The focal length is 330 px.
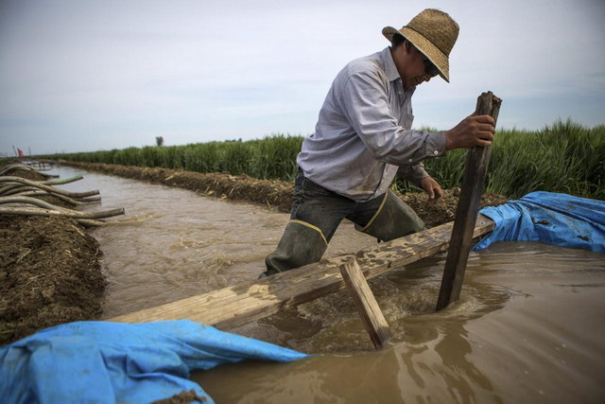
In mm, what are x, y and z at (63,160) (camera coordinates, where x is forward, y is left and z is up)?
(33594, 24493, 4268)

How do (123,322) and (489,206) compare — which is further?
(489,206)

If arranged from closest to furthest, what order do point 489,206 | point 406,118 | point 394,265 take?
point 394,265 < point 406,118 < point 489,206

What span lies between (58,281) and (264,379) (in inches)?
58.9

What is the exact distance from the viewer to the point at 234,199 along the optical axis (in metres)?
5.85

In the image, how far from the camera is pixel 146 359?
90 centimetres

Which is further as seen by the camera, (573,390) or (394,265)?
(394,265)

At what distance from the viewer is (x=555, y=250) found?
8.00 ft

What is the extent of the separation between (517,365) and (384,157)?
0.96 metres

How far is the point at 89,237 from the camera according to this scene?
128 inches

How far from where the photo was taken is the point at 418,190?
4.19 meters

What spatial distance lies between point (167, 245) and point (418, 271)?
2427mm

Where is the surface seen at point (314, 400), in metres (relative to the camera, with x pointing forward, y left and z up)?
(1.03, -0.04, -0.62)

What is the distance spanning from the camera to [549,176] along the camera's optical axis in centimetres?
358

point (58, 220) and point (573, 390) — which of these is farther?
point (58, 220)

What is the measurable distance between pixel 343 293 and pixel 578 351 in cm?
113

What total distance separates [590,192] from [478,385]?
387 cm

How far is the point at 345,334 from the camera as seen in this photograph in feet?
4.96

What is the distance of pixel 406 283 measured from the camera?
214 cm

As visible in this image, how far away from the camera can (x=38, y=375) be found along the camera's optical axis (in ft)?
2.48

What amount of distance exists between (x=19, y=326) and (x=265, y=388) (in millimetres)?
1206

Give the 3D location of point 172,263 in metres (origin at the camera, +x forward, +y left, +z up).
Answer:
(2.82, 1.12, -0.53)

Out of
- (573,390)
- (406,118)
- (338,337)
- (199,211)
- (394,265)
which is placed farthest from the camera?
(199,211)
